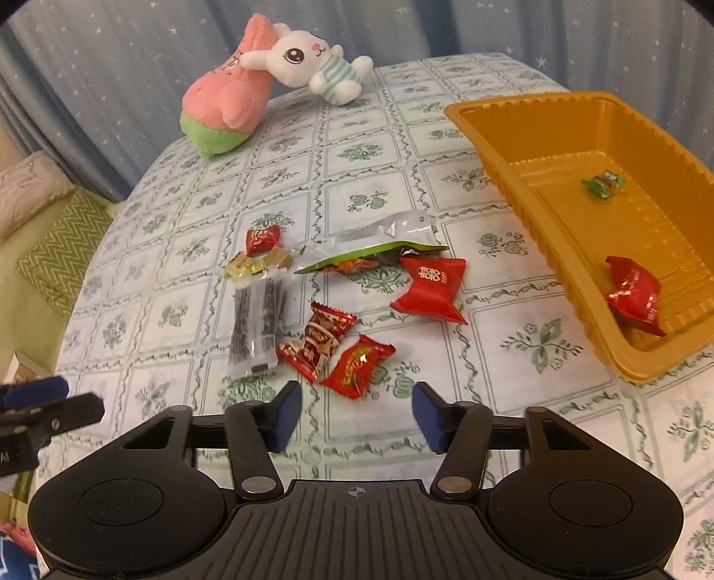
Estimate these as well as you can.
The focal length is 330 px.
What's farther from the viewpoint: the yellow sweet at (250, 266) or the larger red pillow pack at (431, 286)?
The yellow sweet is further.
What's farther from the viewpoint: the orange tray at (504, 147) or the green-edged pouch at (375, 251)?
The orange tray is further.
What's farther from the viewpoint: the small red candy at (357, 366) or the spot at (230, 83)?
The spot at (230, 83) is further.
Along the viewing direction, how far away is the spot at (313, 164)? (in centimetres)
36.2 cm from the camera.
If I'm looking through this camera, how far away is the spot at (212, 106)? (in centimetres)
Depth: 38.4 cm.
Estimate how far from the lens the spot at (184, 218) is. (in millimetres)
Roughly 384 mm.
